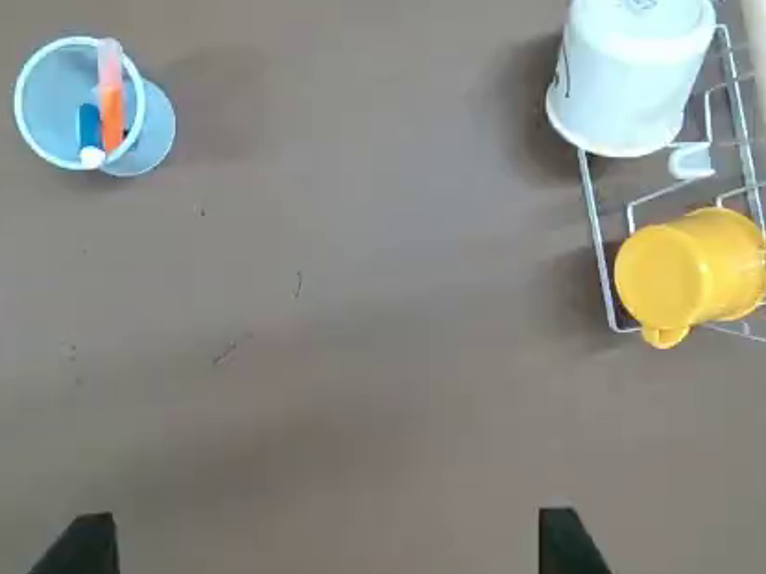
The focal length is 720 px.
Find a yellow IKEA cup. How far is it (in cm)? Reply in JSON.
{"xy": [689, 270], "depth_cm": 42.4}
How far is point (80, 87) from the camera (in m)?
0.525
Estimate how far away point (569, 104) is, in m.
0.473
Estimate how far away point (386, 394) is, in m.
0.589
